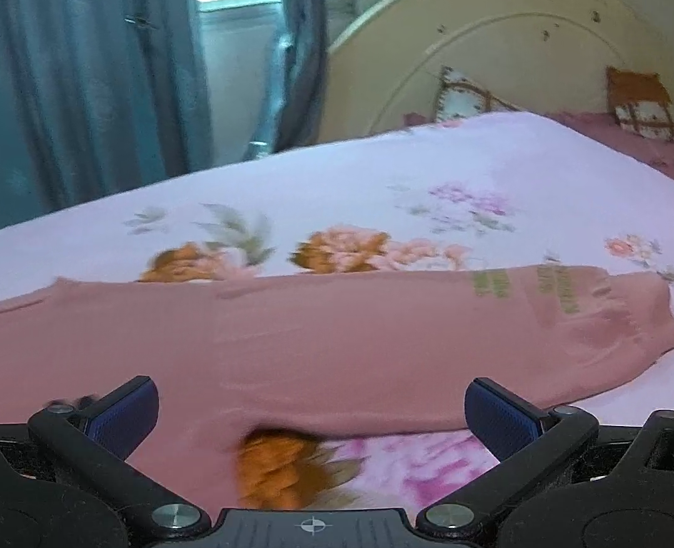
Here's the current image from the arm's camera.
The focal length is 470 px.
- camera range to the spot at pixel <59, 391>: 315 millimetres
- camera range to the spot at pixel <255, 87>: 1387 millimetres
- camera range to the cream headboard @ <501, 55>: 1466 millimetres
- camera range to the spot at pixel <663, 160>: 1483 millimetres
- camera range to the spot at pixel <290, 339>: 361 millimetres
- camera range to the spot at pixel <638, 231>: 460 millimetres
